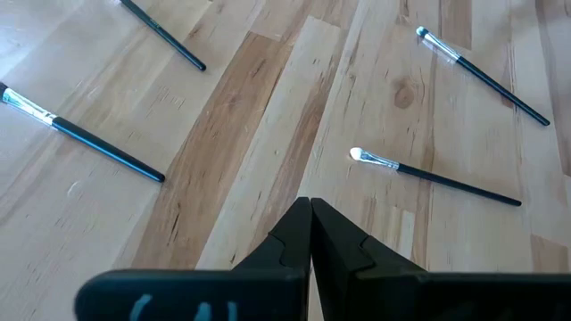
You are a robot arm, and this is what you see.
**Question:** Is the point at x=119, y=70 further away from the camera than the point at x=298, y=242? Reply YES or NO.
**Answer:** YES

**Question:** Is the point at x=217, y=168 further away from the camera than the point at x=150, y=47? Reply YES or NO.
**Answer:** NO

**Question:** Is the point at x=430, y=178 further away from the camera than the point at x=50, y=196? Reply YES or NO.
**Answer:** YES

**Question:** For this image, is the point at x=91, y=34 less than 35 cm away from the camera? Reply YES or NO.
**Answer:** YES

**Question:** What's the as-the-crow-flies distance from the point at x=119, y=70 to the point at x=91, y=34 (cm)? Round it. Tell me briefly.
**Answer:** The point at x=119, y=70 and the point at x=91, y=34 are 4 cm apart.

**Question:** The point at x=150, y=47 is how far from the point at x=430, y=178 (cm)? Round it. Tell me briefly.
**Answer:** The 3D distance between the point at x=430, y=178 and the point at x=150, y=47 comes to 25 cm.

